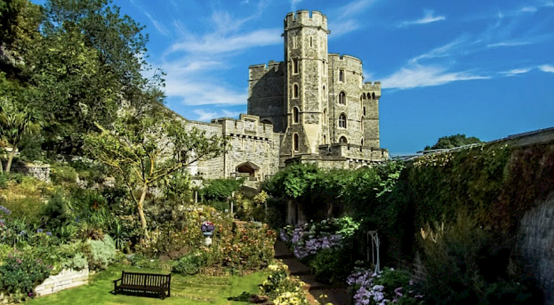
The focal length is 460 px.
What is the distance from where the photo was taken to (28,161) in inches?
830

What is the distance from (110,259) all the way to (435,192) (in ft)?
32.5

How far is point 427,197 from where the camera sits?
421 inches

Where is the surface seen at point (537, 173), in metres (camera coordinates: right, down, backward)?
(4.24, 0.34, -7.54)

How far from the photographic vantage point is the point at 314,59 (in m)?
41.8

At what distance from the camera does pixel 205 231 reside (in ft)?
49.4

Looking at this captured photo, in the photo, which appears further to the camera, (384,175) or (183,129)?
(183,129)

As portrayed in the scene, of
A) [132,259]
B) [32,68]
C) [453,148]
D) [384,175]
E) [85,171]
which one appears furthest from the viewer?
[32,68]

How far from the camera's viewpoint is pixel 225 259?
49.9 feet

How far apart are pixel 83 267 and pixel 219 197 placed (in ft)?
56.3

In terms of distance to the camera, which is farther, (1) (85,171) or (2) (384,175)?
(1) (85,171)

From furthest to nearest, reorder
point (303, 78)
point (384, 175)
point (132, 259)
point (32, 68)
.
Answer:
1. point (303, 78)
2. point (32, 68)
3. point (132, 259)
4. point (384, 175)

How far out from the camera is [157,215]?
60.2ft

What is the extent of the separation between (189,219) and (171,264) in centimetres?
391

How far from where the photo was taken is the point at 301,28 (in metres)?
41.7

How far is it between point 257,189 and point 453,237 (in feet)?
75.4

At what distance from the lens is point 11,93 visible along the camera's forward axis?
23.5m

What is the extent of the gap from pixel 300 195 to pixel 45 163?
39.1 ft

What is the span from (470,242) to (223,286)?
7571mm

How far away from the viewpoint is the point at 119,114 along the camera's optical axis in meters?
26.8

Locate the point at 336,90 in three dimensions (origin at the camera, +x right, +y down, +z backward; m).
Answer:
(5.91, -6.19, -46.28)

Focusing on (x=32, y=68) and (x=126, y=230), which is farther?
(x=32, y=68)

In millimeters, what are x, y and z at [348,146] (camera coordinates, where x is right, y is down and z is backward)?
(4888, -377, -31547)
